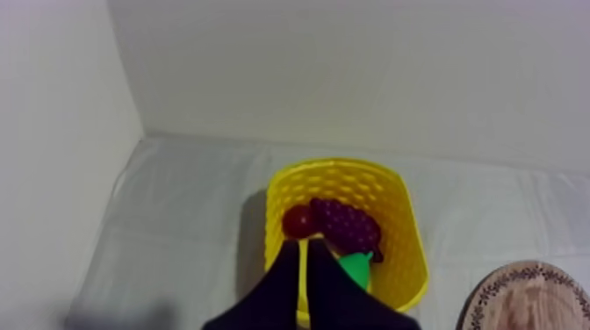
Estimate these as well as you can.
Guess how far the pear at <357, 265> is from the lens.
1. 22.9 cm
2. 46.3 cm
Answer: 2
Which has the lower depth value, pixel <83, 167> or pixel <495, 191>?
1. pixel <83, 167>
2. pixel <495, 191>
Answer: 1
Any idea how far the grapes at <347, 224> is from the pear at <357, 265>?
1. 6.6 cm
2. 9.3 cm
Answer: 1
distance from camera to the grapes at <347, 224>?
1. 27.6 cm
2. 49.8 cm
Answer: 2
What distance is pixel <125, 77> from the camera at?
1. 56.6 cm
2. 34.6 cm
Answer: 1
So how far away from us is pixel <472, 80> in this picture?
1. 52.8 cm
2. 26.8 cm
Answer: 1
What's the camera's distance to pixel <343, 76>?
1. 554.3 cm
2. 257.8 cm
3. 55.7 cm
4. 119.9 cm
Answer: 3
